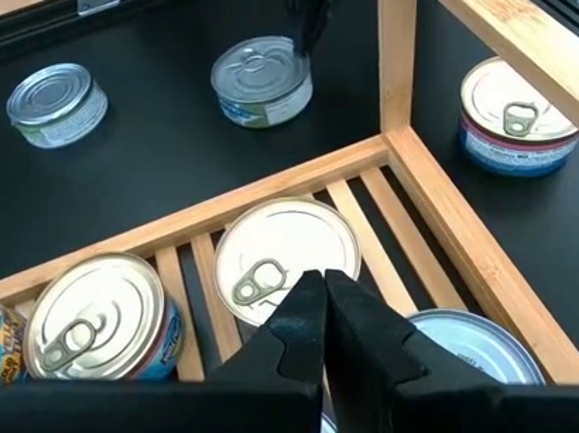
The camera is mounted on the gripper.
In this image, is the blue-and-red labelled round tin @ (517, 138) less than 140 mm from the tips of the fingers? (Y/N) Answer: N.
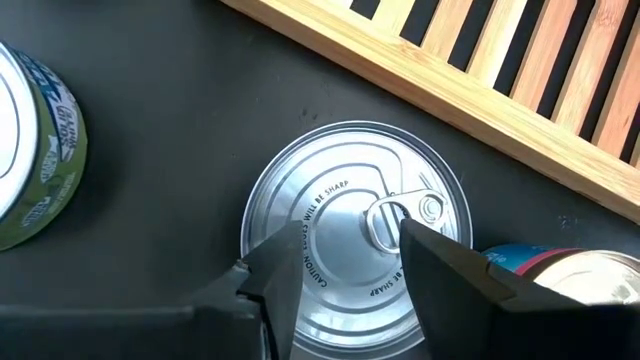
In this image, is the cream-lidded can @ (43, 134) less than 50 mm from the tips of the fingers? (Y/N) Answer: N.
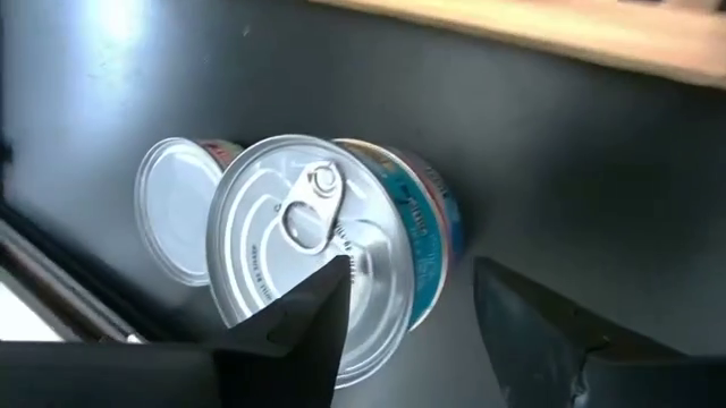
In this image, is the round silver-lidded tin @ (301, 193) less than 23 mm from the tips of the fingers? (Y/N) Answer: N.
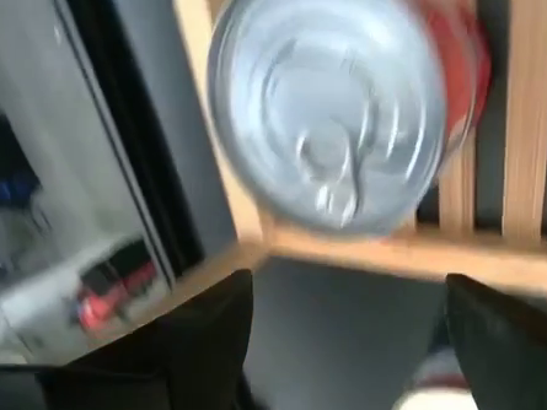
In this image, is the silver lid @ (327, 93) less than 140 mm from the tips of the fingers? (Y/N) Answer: Y.
